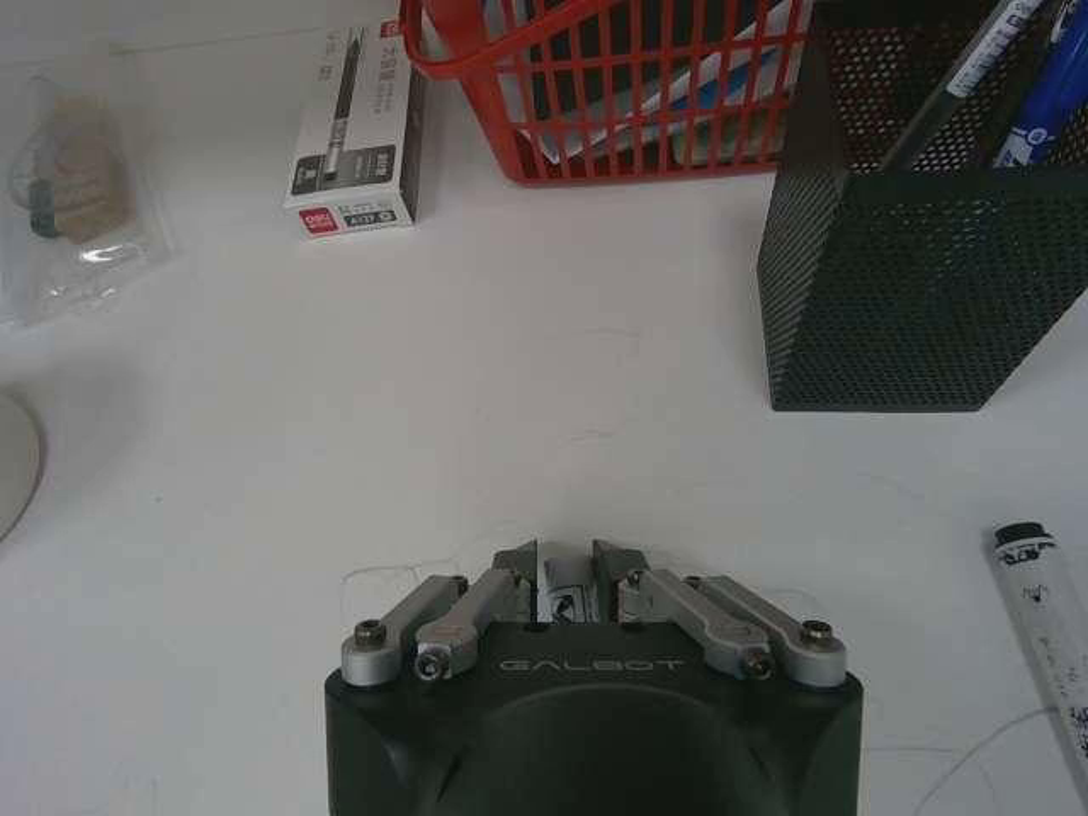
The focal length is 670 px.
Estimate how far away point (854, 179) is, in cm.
15.2
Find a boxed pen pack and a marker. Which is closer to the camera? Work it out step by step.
Boxed pen pack: at (357, 136), depth ≈ 31.9 cm
Marker: at (1054, 621), depth ≈ 18.6 cm
Compare the depths: 18.6 < 31.9
Closer to the camera: marker
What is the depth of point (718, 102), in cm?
26.5
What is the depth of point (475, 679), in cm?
12.2
